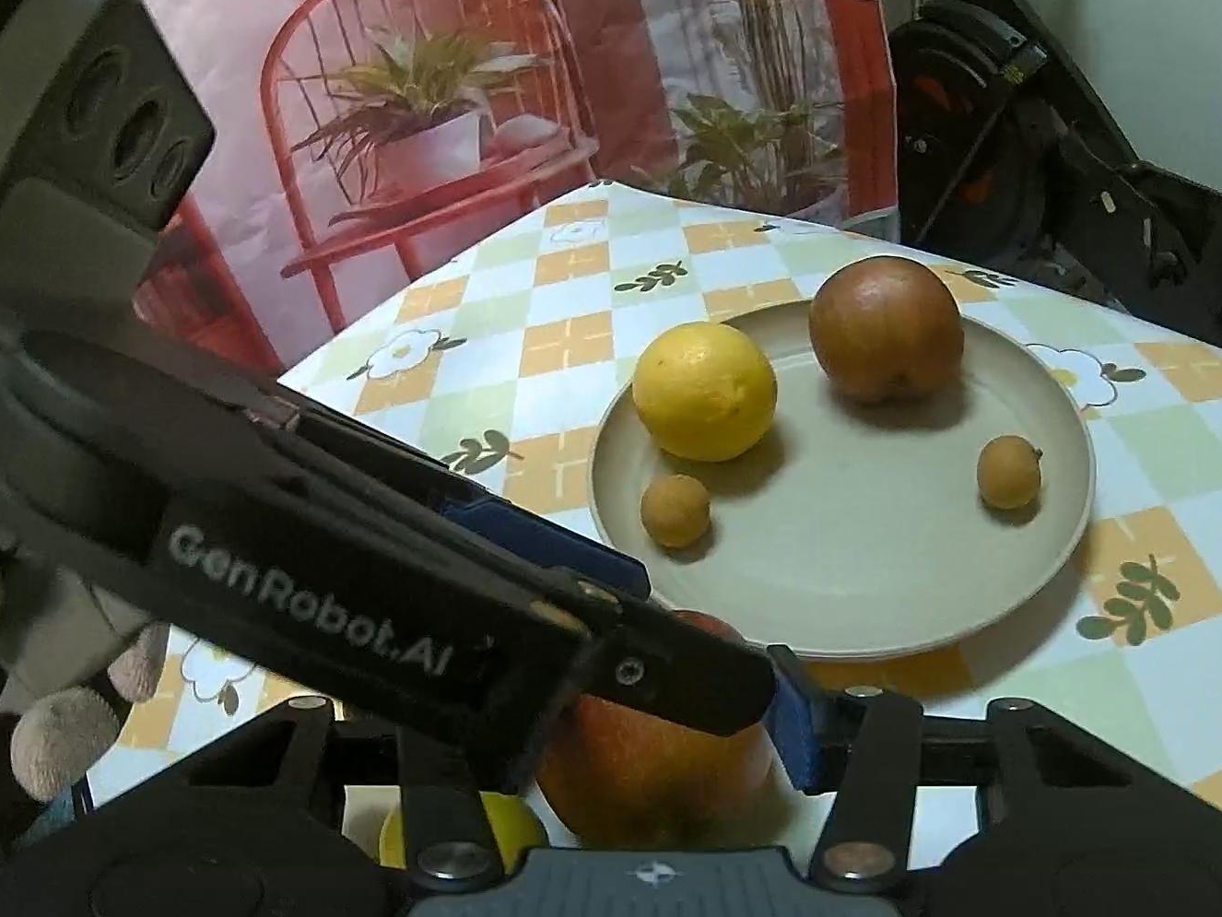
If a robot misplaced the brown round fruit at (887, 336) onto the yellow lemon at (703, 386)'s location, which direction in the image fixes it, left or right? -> Right.
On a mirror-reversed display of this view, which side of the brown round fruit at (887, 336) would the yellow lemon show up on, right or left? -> Right.
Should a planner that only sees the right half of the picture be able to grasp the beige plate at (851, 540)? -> Yes.
